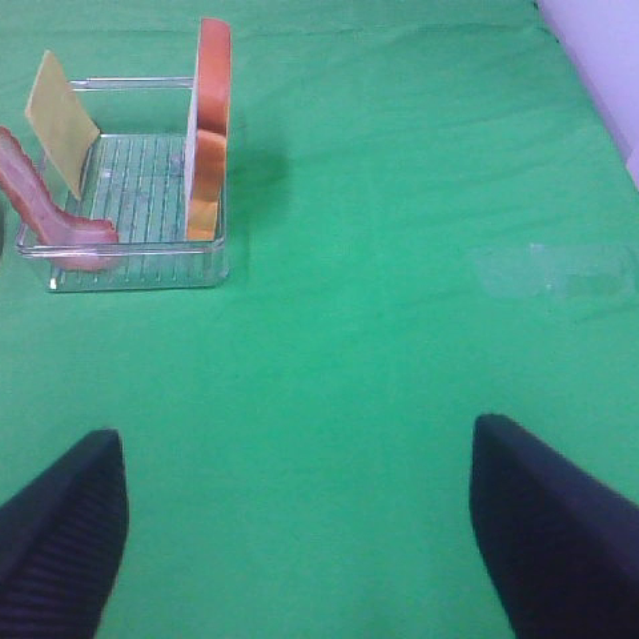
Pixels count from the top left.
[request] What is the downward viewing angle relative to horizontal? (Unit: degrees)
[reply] 53 degrees
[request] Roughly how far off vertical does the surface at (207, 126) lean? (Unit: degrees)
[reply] 14 degrees
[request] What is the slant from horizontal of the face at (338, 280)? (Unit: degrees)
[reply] 0 degrees
